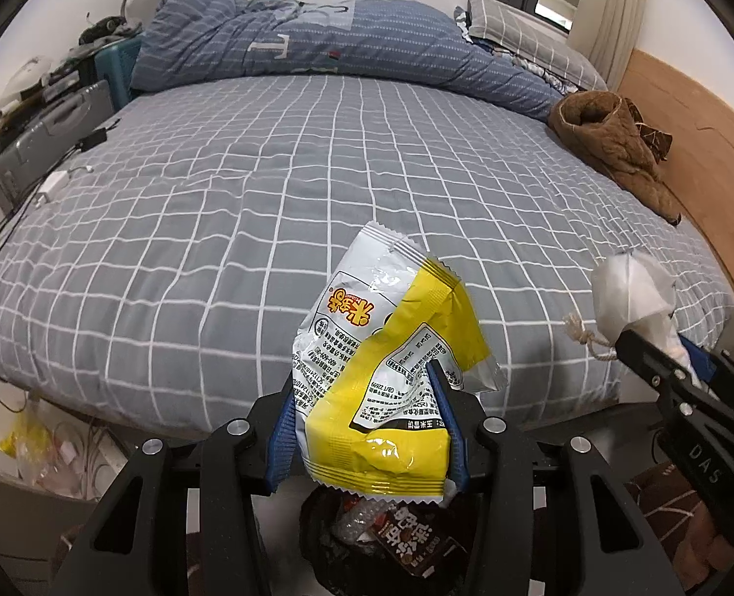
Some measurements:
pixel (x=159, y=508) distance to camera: 4.2 cm.
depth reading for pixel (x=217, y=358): 19.7 cm.
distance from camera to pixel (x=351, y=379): 10.1 cm.
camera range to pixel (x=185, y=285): 22.2 cm.
